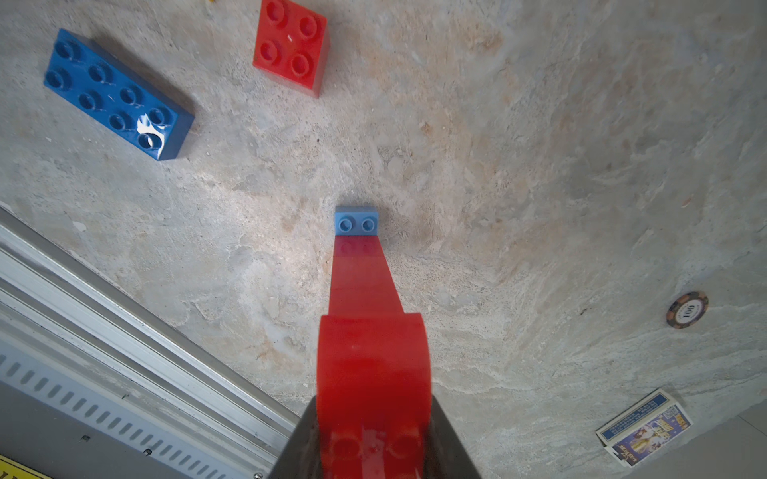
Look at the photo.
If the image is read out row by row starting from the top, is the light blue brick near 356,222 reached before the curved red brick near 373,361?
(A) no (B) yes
(B)

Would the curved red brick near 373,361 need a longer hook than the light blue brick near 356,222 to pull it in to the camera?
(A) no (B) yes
(A)

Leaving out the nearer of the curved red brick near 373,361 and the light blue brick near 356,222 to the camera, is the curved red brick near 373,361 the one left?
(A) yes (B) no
(B)

